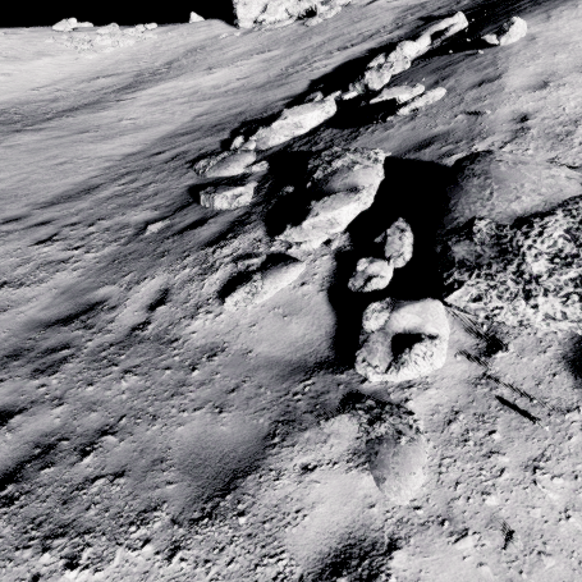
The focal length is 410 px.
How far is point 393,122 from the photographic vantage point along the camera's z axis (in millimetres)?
8047

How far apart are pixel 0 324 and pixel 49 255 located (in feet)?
6.29

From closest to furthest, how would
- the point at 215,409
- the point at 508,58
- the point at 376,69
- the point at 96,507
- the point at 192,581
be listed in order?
1. the point at 192,581
2. the point at 96,507
3. the point at 215,409
4. the point at 508,58
5. the point at 376,69

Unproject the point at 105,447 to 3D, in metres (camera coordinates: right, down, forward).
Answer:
(-1.78, 1.51, 3.79)

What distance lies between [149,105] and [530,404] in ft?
60.9

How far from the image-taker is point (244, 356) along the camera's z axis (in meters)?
4.59

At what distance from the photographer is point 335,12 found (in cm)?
2262

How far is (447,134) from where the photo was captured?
22.3 ft

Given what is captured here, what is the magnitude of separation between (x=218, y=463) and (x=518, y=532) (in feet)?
7.59

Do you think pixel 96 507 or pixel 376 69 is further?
pixel 376 69

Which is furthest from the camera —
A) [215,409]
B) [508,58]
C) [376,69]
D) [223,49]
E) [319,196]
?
[223,49]

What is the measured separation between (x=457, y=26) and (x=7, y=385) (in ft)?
38.2

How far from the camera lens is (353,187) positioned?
5.75 meters

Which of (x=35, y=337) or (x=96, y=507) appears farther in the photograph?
(x=35, y=337)

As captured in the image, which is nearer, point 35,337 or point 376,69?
point 35,337

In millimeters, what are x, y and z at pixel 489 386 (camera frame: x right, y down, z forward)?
(1779, 873, 3633)

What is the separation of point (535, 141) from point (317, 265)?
359 centimetres

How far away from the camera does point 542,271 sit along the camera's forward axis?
11.8 feet

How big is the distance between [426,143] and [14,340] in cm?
691

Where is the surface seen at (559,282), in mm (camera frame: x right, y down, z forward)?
(2258, -61, 3482)

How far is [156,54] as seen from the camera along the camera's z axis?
27713 millimetres

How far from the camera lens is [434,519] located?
2848mm

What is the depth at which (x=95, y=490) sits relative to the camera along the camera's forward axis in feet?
11.1
